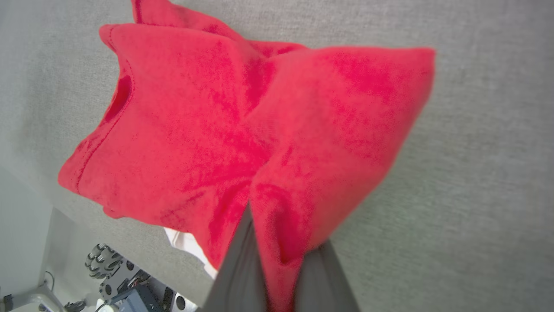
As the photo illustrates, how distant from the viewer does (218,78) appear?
0.445 feet

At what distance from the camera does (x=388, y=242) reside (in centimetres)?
11.9

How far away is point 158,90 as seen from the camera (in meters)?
0.159

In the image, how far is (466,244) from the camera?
10.6cm

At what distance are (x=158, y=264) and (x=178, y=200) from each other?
0.302 ft

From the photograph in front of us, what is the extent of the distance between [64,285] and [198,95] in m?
1.229

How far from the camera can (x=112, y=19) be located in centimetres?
20.7

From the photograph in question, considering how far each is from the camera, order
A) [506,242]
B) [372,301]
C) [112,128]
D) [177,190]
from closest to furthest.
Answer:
[506,242] < [372,301] < [177,190] < [112,128]

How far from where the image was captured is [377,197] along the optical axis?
120 mm

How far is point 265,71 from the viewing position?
129mm

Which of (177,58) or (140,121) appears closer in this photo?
(177,58)

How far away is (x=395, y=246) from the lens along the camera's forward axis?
0.118 meters

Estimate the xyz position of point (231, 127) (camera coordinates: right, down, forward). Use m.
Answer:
(-0.029, -0.018, 0.139)

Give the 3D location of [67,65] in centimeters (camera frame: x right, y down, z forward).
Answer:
(-23.6, -10.0, 22.9)

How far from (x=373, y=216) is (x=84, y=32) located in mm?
332

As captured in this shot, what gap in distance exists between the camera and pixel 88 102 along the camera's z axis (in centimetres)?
21.2

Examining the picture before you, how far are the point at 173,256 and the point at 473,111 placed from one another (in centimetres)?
23.3

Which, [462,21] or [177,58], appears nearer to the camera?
[462,21]

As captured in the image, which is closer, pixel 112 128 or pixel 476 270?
pixel 476 270

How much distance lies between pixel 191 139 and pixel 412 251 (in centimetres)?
15.4

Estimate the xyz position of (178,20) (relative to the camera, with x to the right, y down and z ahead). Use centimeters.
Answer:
(-6.8, -9.4, 14.6)

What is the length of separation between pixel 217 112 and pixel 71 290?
1.191 meters

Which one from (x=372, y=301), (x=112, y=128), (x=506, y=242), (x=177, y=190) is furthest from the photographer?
(x=112, y=128)
